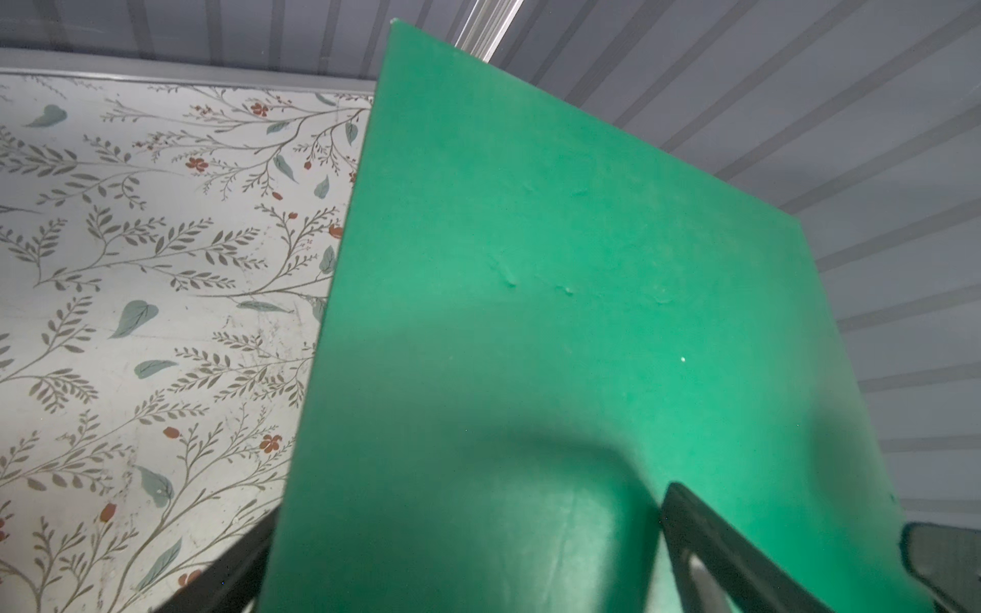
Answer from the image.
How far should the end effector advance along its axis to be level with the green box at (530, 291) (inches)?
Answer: 1.3
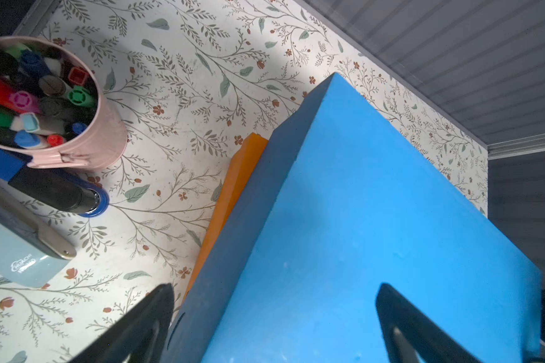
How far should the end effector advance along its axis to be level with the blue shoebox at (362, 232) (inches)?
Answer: 2.3
